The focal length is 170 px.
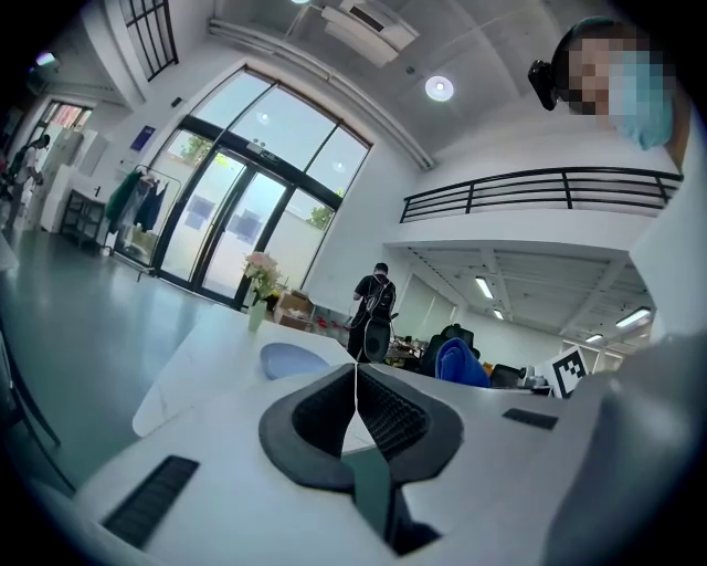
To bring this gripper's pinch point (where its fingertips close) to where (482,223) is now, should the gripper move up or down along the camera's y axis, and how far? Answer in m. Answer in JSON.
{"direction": "up", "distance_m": 0.877}

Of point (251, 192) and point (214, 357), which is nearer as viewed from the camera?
point (214, 357)

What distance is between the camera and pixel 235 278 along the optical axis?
2484mm

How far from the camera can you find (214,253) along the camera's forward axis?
226.0cm

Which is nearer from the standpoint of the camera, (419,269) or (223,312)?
(223,312)

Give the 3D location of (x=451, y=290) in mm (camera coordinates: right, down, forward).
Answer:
(3179, 251, 5015)

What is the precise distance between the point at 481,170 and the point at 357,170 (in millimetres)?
2515

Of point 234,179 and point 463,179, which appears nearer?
point 234,179

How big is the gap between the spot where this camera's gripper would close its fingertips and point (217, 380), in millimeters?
405

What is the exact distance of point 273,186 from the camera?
2.575m

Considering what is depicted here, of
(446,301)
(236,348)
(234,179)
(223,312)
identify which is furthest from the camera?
(446,301)

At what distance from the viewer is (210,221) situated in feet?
6.956

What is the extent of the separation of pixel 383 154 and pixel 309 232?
2.575m

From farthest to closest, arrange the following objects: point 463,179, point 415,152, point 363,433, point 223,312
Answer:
1. point 415,152
2. point 463,179
3. point 223,312
4. point 363,433

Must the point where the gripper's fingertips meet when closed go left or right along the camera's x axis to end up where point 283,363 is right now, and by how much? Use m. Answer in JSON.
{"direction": "left", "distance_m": 0.249}

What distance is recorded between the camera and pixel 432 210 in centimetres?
298.3

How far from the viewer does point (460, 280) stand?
4.179 meters

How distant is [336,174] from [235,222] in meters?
2.178

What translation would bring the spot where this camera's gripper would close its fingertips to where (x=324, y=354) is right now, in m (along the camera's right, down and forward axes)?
(-0.147, 0.282, 0.626)

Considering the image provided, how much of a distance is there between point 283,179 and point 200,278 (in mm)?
2231

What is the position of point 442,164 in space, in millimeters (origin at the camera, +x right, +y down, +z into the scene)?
(2124, -2855, 3245)

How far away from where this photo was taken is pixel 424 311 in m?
4.755

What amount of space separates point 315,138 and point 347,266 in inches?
108.61

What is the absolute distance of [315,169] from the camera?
9.459 feet

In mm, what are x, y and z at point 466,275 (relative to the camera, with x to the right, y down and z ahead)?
(2526, -151, 3333)

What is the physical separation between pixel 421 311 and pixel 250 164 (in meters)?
5.354

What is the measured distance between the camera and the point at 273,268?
626 mm
